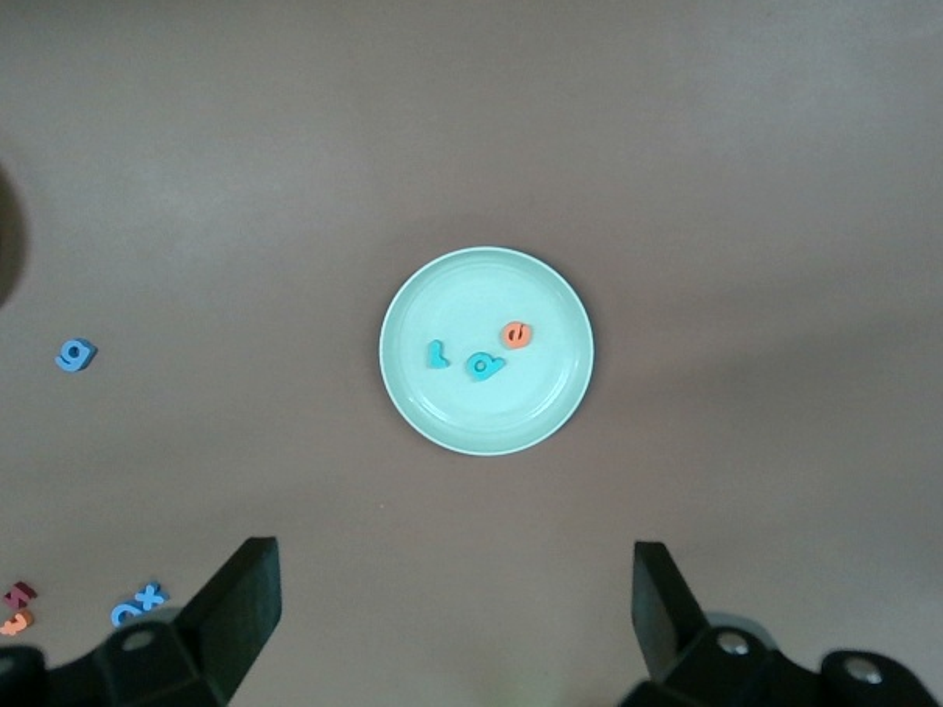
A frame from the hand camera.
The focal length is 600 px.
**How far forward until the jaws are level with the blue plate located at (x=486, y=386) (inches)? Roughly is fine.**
17

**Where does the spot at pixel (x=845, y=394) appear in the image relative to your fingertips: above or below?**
above

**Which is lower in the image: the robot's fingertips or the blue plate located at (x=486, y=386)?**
the robot's fingertips

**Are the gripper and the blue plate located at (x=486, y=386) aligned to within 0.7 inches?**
nope

